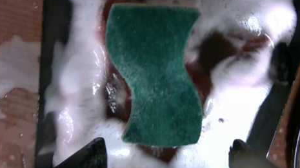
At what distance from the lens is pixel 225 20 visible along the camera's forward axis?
0.169m

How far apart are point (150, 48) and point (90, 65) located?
2.16 inches

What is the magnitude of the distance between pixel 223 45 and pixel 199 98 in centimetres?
5.0

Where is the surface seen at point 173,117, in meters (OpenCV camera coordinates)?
(0.020, 0.028, 0.174)

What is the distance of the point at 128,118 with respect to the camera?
18.0cm

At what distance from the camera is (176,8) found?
0.492ft

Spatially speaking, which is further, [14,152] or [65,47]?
[14,152]

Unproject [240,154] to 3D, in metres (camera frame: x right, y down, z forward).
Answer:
(0.036, 0.028, 0.081)

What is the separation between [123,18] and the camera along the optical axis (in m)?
0.151

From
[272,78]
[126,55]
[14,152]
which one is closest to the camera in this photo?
[126,55]

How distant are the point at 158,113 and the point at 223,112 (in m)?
0.064

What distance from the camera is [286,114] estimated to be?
0.208 metres

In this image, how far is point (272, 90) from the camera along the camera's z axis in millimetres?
183

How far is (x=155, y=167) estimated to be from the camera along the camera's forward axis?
0.207 metres

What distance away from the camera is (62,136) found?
0.638 ft

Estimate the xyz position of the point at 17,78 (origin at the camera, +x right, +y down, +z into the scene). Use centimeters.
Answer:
(-11.6, -0.5, 19.4)

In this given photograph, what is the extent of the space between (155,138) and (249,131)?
3.63 inches

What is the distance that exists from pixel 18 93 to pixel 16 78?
0.014 metres

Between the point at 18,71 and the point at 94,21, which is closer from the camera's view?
the point at 94,21

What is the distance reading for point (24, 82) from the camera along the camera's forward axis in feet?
0.639

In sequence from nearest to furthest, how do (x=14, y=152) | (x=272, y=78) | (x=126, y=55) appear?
(x=126, y=55) → (x=272, y=78) → (x=14, y=152)

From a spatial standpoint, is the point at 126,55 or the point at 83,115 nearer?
the point at 126,55

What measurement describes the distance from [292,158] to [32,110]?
0.267 meters
